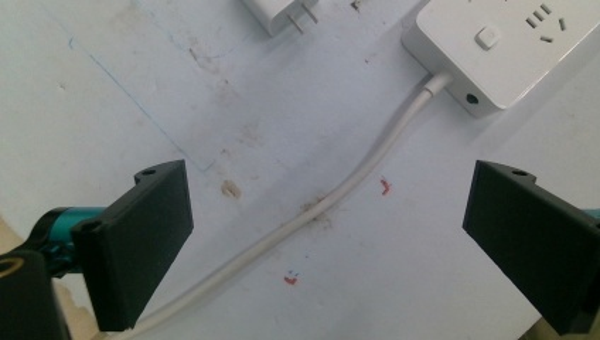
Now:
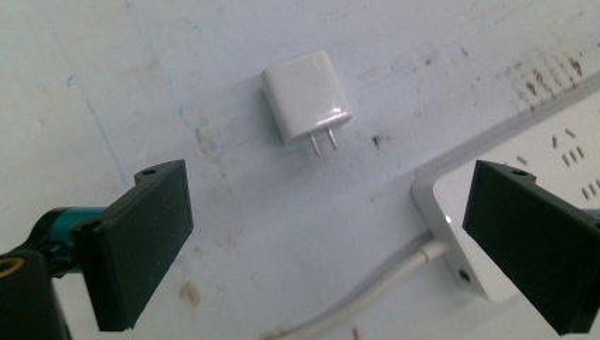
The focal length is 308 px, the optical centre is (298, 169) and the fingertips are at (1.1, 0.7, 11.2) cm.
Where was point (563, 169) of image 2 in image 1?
out of view
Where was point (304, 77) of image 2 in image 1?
out of view
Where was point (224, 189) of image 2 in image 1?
[230, 93]
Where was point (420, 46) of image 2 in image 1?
out of view
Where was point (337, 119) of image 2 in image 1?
out of view
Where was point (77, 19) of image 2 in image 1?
out of view
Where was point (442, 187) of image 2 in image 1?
[426, 19]
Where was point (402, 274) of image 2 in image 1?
[411, 115]
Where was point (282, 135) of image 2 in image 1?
[265, 26]
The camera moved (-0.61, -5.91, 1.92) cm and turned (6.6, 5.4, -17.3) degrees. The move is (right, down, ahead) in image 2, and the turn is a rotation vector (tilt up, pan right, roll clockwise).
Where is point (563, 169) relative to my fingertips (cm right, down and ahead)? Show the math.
Same point in image 1: out of view, so can't triangulate
Estimated depth ≈ 20.1 cm
Right of the camera ≈ 17.6 cm
Down from the camera ≈ 0.0 cm
Offset = (right, down, depth) - fingertips = (17.6, 0.0, 20.1) - (1.1, 0.7, 11.2) = (16.5, -0.7, 8.9) cm
Between the fingers? no
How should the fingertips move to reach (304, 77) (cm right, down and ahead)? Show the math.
Same point in image 1: out of view, so can't triangulate
Estimated depth ≈ 20.0 cm
Right of the camera = (x - centre x) * depth / focal length = (304 - 298) * 20.0 / 308 = 0.4 cm
Down from the camera = (y - centre y) * depth / focal length = (77 - 169) * 20.0 / 308 = -6.0 cm
Offset = (right, down, depth) - fingertips = (0.4, -6.0, 20.0) - (1.1, 0.7, 11.2) = (-0.7, -6.7, 8.8) cm
Between the fingers? no
